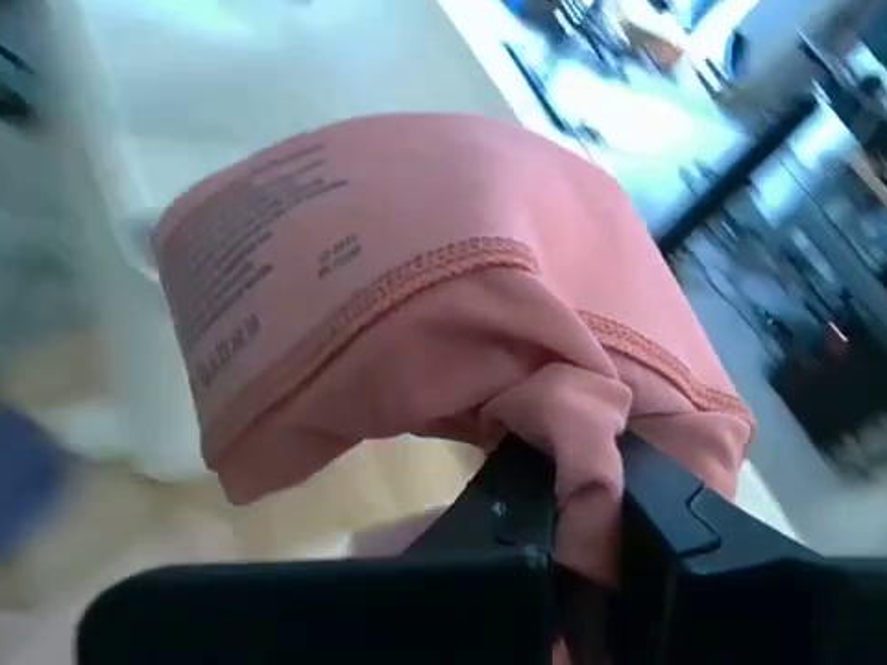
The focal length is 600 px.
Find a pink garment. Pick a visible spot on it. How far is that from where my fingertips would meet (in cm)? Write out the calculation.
Where the fingertips would meet: pixel (583, 437), depth ≈ 10.9 cm
Pink garment: pixel (422, 287), depth ≈ 9.6 cm
Forward = object depth − fingertip depth = 9.6 − 10.9 = -1.3 cm
Right of the fingertips ≈ -2.7 cm
Down from the fingertips ≈ -2.6 cm
Distance = √(forward² + right² + down²) = √((-1.3)² + (-2.7)² + (-2.6)²) = 4.0 cm
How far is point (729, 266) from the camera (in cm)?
346.4
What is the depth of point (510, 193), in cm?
11.3
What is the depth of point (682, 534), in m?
0.064
